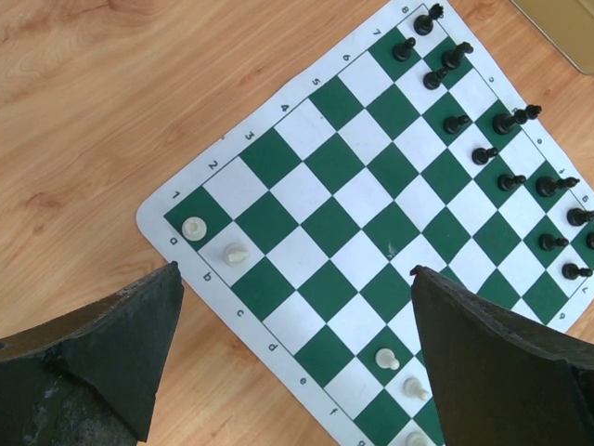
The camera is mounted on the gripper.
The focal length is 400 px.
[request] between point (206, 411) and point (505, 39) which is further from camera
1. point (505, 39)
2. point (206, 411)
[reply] 1
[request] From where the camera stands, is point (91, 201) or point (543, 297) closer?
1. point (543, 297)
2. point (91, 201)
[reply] 2
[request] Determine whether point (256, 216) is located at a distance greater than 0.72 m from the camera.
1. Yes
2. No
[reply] 2
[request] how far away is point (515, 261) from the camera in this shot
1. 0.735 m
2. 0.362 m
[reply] 2
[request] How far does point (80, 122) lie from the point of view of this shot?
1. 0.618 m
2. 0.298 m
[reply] 2
